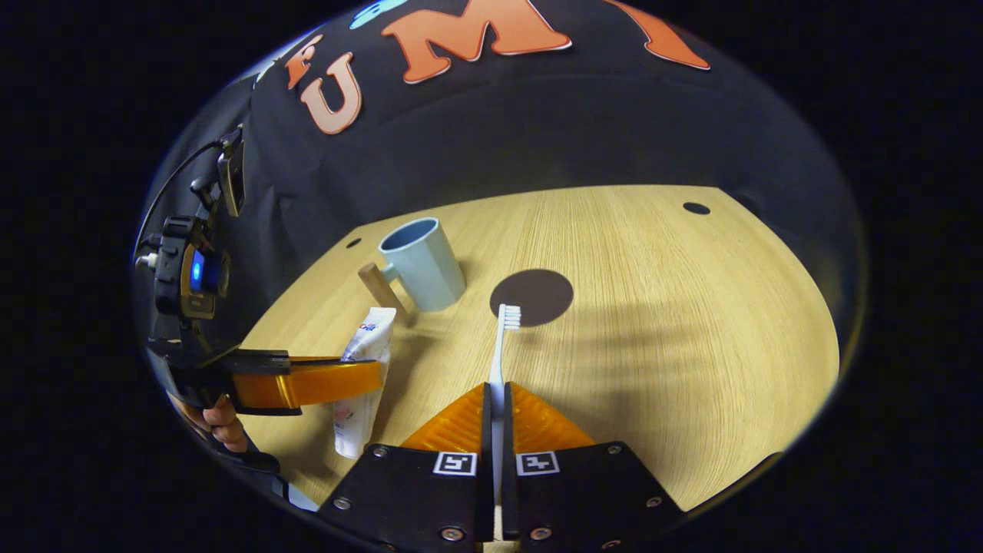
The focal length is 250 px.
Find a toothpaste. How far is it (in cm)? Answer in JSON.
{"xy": [355, 423], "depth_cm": 15.7}
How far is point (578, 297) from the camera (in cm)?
27.6
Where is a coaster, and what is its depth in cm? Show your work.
Location: (531, 296)
Endpoints: (490, 301), (572, 294)
Apparent size = √((572 - 490)² + (301 - 294)²) = 82 px
Real size ≈ 10.2 cm
Depth = focal length · real size / apparent size = 250 · 10.2 / 82 = 31.1 cm
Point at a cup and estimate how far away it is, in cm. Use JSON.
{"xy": [423, 263], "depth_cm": 26.5}
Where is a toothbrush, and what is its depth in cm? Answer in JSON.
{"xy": [498, 369], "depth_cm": 15.3}
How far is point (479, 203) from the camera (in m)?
0.60
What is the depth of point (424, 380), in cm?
23.5
